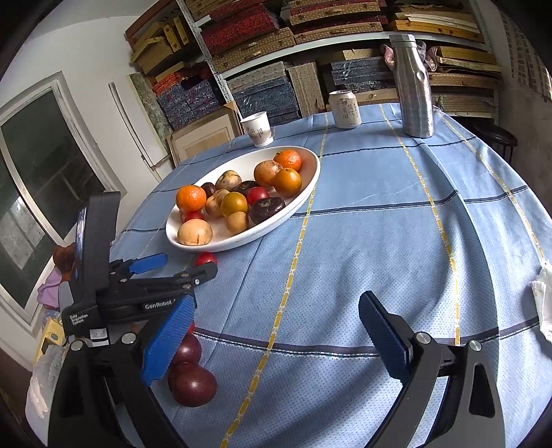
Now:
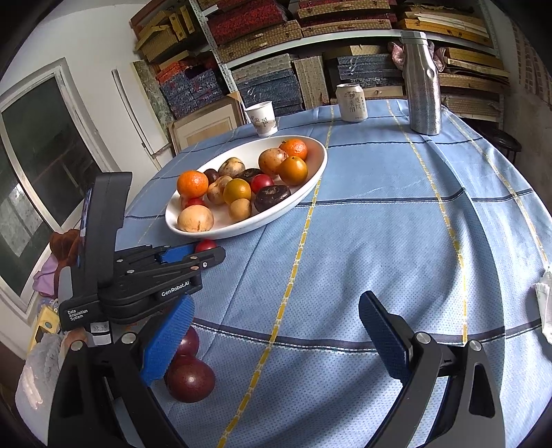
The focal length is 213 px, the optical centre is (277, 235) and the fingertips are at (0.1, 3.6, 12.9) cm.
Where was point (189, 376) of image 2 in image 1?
[192, 382]
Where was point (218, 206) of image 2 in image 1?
[216, 219]
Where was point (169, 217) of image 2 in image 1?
[169, 230]
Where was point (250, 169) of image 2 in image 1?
[247, 181]
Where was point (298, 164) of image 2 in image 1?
[292, 176]
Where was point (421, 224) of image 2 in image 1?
[413, 229]
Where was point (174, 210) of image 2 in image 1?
[174, 224]
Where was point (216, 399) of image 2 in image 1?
[218, 404]
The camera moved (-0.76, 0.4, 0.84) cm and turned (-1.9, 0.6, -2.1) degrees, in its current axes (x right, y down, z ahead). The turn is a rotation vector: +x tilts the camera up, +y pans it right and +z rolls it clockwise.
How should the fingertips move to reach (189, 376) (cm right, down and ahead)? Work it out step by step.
In image 1: (192, 382)
Lens distortion: too large to triangulate
Estimated depth ≈ 11.3 cm
Right of the camera ≈ -6.0 cm
Down from the camera ≈ 9.7 cm
Offset = (right, down, depth) - fingertips = (-6.0, 9.7, 11.3) - (0.1, 3.6, 12.9) = (-6.1, 6.1, -1.6) cm
Would closing now pinch that exact spot? no
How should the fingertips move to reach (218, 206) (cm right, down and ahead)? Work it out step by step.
In image 1: (216, 219)
Lens distortion: small
Corrected for the turn = (216, 219) rotated by (1.9, -0.6, 2.1) degrees = (214, 210)
Shift in x = 214 - 218 = -4 px, too small to triangulate
Estimated depth ≈ 30.2 cm
Right of the camera ≈ -8.7 cm
Down from the camera ≈ -4.2 cm
Offset = (right, down, depth) - fingertips = (-8.7, -4.2, 30.2) - (0.1, 3.6, 12.9) = (-8.8, -7.8, 17.3) cm
Would closing now pinch that exact spot? no
